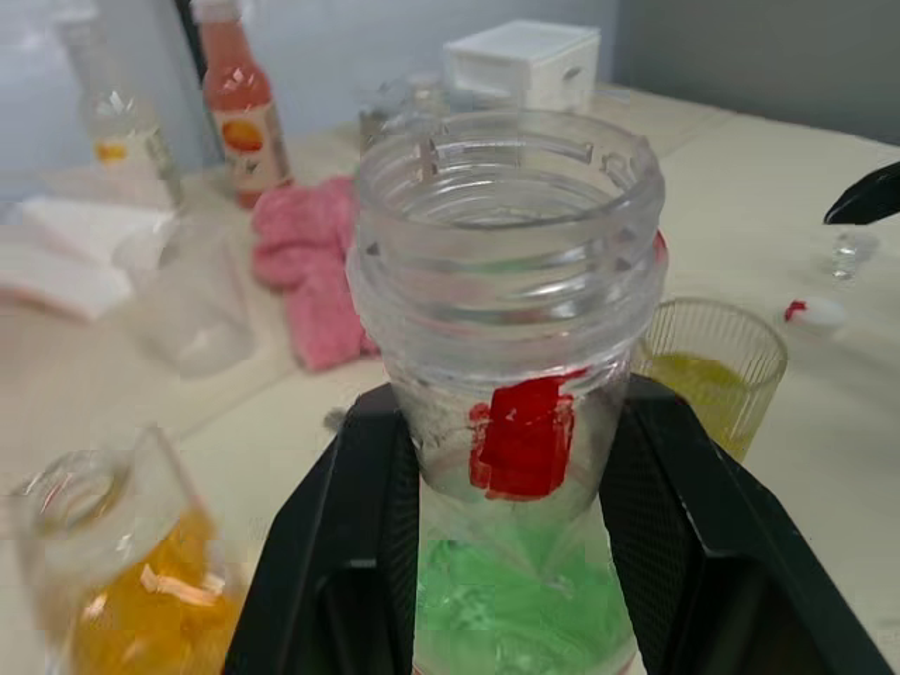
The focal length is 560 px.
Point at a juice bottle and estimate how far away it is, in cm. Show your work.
Location: (235, 83)
Edges: (210, 107), (270, 89)
Size in pixels = sqrt((270 - 210)**2 + (107 - 89)**2) = 63 px
True size ~ 5.9 cm
Distance from the camera = focal length * true size / size in pixels = 560 * 5.9 / 63 = 52.4 cm
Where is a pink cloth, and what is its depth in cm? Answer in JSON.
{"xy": [301, 224], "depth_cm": 47.9}
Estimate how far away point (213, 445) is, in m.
0.346
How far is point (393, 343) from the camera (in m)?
0.067
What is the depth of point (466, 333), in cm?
6.2
